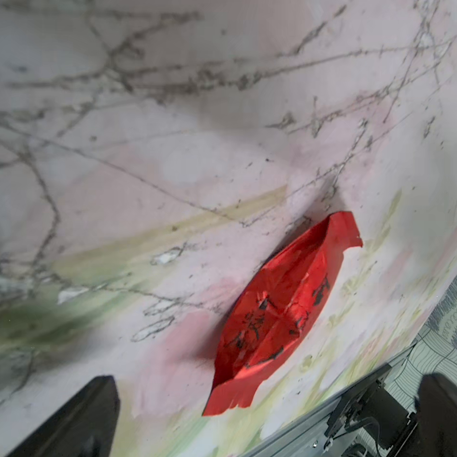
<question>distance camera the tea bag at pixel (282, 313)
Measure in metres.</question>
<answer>roughly 0.139 metres</answer>
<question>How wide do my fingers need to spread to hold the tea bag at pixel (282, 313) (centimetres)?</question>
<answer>roughly 3.5 centimetres</answer>
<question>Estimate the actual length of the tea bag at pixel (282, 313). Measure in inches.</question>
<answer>roughly 3.9 inches</answer>
